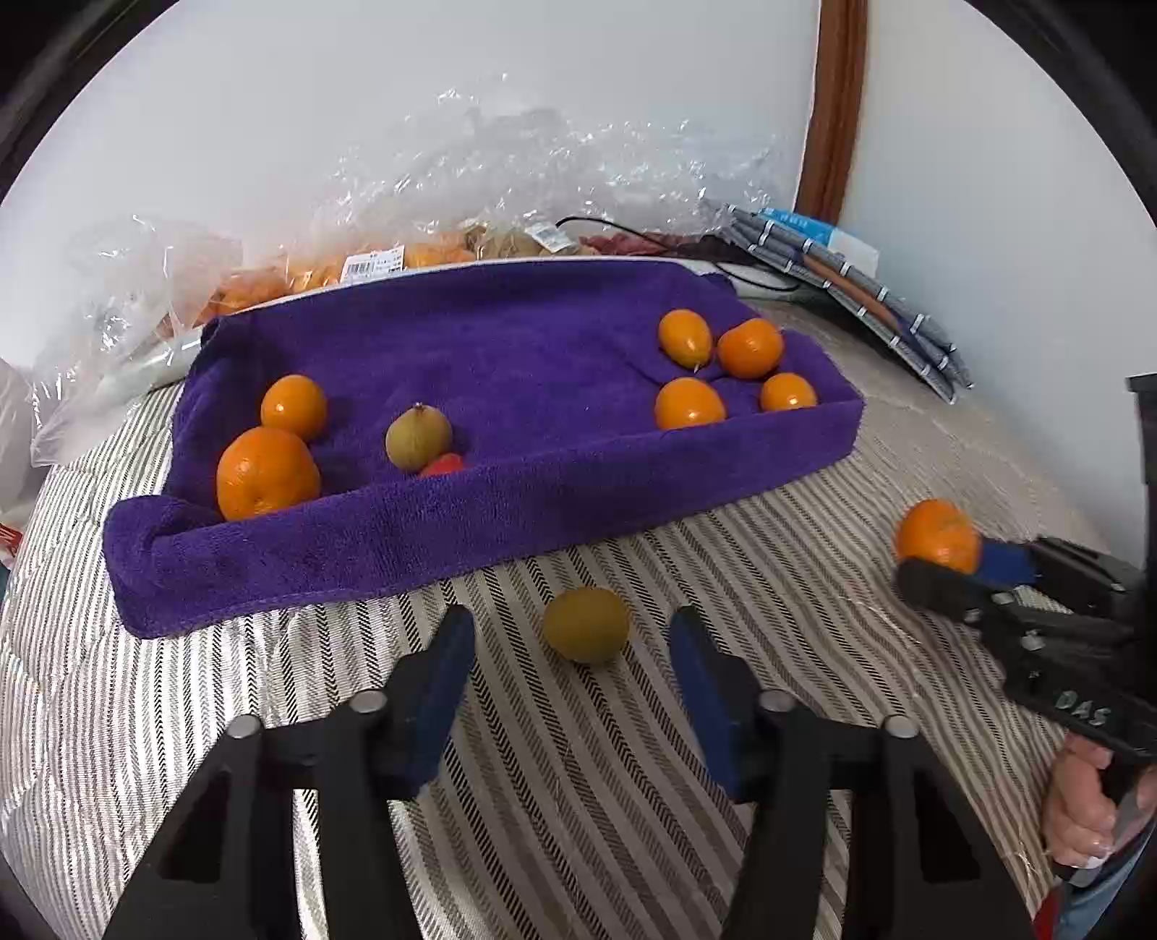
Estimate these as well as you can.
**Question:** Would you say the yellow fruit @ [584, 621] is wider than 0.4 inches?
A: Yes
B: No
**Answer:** A

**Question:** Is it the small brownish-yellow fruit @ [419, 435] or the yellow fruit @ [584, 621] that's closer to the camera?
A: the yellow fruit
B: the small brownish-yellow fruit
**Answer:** A

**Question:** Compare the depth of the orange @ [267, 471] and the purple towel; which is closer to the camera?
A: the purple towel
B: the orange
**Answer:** B

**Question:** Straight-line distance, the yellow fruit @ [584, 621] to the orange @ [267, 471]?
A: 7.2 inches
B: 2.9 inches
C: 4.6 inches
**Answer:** C

